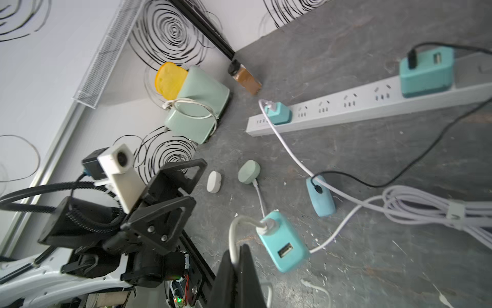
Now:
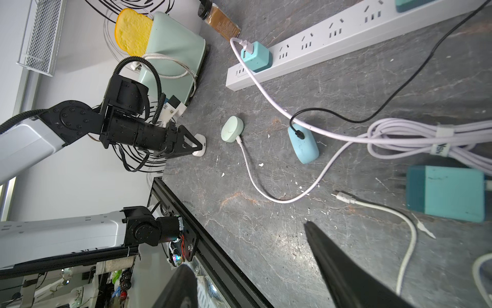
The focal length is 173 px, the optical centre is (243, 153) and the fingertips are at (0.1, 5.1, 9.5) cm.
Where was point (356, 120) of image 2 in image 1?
[372, 185]
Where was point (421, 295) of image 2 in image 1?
out of view
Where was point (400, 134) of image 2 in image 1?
[414, 202]
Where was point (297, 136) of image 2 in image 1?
[315, 190]
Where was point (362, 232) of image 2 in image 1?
[381, 297]
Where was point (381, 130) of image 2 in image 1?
[396, 196]
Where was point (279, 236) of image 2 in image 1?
[293, 290]
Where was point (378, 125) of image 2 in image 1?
[392, 190]
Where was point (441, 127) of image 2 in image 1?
[453, 202]
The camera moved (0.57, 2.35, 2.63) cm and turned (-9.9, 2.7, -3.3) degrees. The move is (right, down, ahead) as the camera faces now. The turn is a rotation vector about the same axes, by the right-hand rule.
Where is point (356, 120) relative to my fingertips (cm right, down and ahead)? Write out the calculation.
Same point in image 1: (372, 185)
Lens distortion: small, but non-square pixels can throw off triangulation
Estimated depth ≈ 25.7 cm
Right of the camera ≈ 16.8 cm
Down from the camera ≈ -4.6 cm
Offset = (right, down, depth) - fingertips = (16.8, -4.6, 25.7) - (0.1, 5.1, 9.5) = (16.7, -9.7, 16.2) cm
Between the fingers? no
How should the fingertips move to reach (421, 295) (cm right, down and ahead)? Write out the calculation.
Same point in image 1: out of view, so can't triangulate
Estimated depth ≈ 17.1 cm
Right of the camera ≈ 17.7 cm
Down from the camera ≈ 13.2 cm
Offset = (right, down, depth) - fingertips = (17.7, 13.2, 17.1) - (0.1, 5.1, 9.5) = (17.6, 8.1, 7.6) cm
Between the fingers? no
